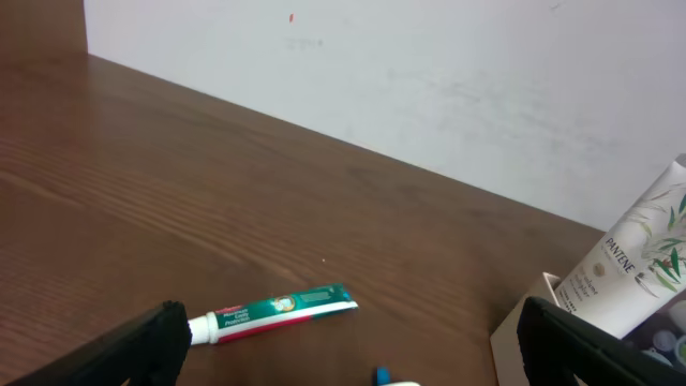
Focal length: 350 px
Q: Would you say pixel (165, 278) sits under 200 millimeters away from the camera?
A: No.
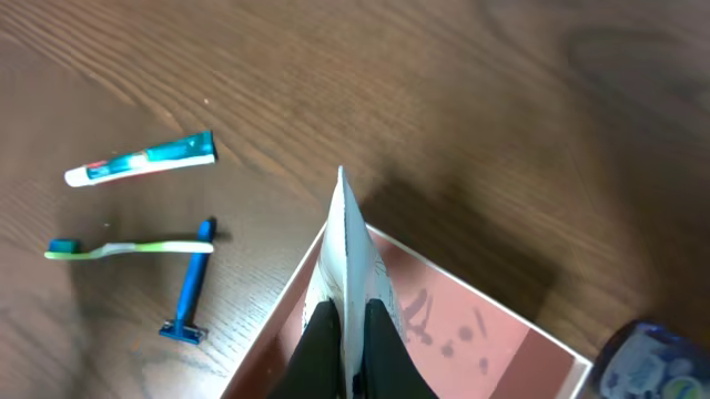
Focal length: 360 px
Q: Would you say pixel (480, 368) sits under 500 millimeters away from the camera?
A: Yes.
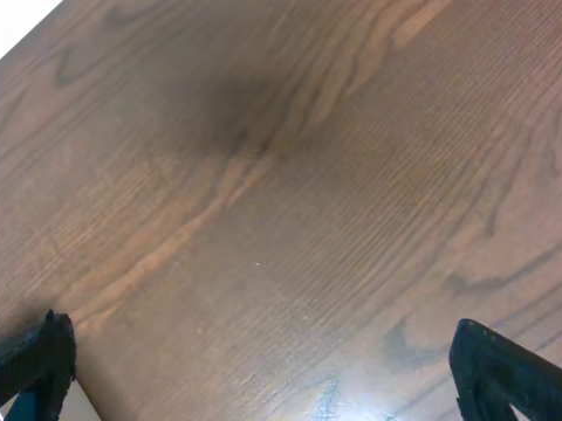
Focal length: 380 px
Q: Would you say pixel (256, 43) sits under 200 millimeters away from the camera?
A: No.
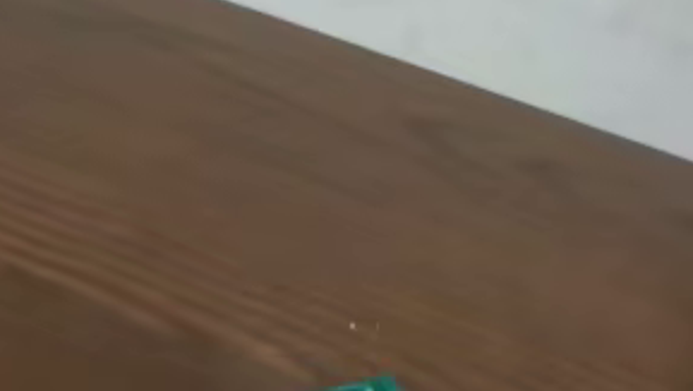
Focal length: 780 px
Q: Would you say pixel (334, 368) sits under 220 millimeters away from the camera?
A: No.
